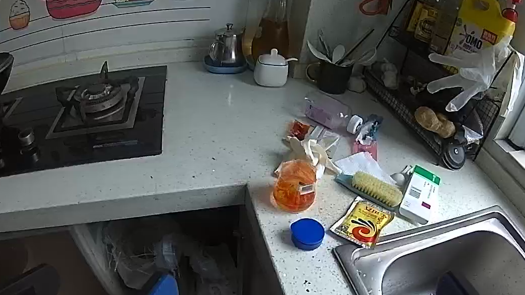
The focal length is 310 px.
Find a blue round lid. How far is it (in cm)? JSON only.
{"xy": [307, 233], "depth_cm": 40.6}
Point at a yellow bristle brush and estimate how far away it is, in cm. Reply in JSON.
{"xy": [374, 188], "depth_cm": 49.4}
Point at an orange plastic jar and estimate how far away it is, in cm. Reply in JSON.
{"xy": [294, 186], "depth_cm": 42.3}
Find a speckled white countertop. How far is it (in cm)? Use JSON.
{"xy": [226, 138], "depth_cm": 56.5}
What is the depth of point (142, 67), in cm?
75.5
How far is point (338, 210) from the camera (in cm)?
47.7
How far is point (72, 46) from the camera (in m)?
0.633
